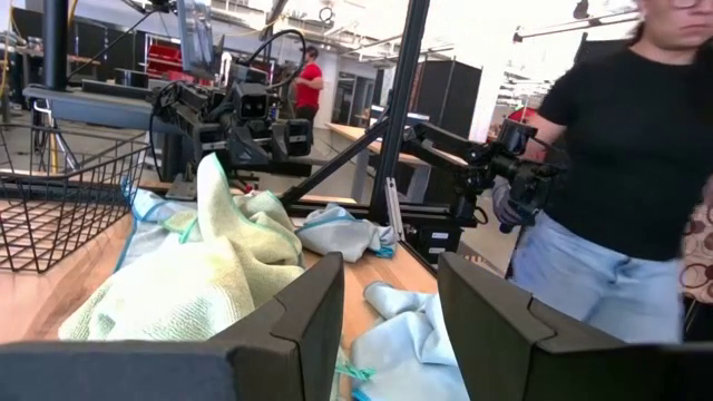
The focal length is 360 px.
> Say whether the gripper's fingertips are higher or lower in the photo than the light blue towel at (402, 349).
Higher
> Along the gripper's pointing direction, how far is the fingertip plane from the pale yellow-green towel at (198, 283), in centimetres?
11.2 centimeters
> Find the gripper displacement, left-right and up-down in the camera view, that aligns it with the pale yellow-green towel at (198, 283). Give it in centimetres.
Left 11.8 centimeters and down 7.7 centimeters
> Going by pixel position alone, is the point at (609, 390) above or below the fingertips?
Below
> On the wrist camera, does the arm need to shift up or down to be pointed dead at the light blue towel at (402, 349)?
Down
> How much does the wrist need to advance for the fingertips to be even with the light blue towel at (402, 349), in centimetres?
21.4 centimeters
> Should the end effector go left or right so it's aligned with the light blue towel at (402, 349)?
Right
